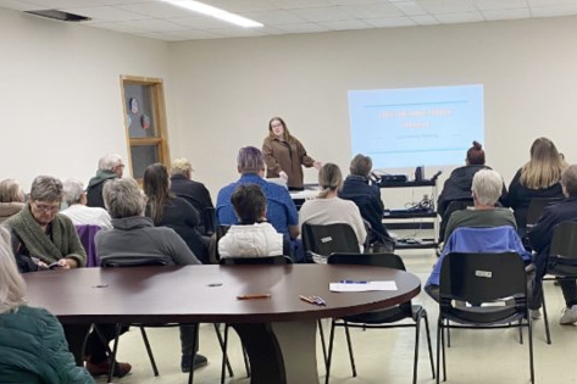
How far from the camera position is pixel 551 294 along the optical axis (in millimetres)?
5198

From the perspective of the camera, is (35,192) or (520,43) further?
(520,43)

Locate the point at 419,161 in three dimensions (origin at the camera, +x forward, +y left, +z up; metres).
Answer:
(9.51, -1.81, 0.43)

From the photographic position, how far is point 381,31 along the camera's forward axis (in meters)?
9.53

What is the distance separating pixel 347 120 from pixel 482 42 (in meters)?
2.12

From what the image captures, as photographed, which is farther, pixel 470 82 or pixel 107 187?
pixel 470 82

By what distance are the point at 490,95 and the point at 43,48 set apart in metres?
5.38

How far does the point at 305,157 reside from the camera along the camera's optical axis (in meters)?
8.11

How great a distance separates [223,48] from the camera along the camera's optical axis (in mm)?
10278

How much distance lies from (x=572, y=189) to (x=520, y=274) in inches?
51.2

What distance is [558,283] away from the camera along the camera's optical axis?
449 centimetres

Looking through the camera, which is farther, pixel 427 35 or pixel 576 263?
pixel 427 35

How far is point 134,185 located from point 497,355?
2247 mm

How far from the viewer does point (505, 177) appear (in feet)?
30.3

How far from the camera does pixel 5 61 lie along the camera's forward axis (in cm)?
750

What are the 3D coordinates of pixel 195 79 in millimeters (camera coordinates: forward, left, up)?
(10497, 1276, 1583)

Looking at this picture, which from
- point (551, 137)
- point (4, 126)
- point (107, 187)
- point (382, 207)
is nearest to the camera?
point (107, 187)

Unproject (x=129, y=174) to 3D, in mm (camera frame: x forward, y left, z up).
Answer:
(9429, 1991, 193)

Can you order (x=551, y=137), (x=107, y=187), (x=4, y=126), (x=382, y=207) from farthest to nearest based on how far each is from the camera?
1. (x=551, y=137)
2. (x=4, y=126)
3. (x=382, y=207)
4. (x=107, y=187)

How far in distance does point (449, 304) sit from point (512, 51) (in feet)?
21.5

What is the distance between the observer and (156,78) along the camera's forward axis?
1022 centimetres

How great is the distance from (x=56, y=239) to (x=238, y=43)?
6.51m

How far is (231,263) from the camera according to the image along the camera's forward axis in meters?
3.71
